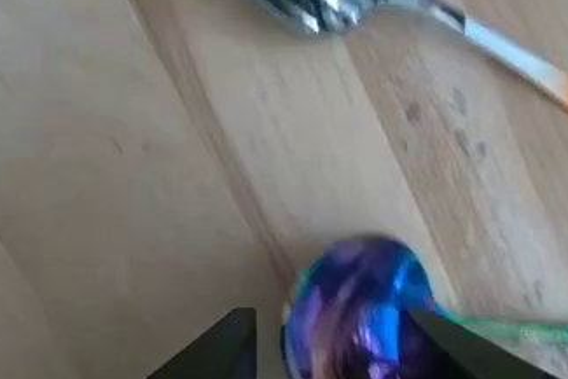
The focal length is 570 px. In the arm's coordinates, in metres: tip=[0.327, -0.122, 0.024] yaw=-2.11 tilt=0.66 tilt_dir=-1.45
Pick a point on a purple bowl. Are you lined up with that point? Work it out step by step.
Purple bowl: at (353, 322)
Going straight down, the gripper lands at: (301, 320)
Gap right in the image ≈ 0.011 m
Gap up in the image ≈ -0.001 m
Image right, in the arm's axes = (cos(yaw), sin(yaw)) = (cos(-2.11), sin(-2.11)) = (-0.513, -0.858)
Image up, in the arm's axes = (-sin(yaw), cos(yaw)) = (0.858, -0.513)
Move = gap right * image right + gap up * image up = 0.011 * (-0.513, -0.858) + (-0.001) * (0.858, -0.513) = (-0.007, -0.009) m
Target = tip + move = (0.327, -0.122) + (-0.007, -0.009) = (0.320, -0.131) m
Length of the move = sqrt((-0.007)^2 + (-0.009)^2) = 0.011 m
Lined up (within 0.02 m)? 0.011 < 0.02, so yes
